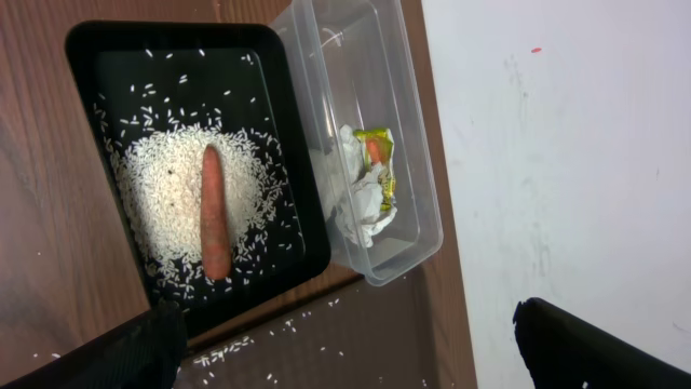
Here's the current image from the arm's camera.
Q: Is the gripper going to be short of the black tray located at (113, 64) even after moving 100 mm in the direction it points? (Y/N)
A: Y
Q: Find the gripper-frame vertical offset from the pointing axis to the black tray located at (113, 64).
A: 0.041 m up
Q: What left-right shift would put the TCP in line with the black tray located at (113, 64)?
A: 0.204 m to the left
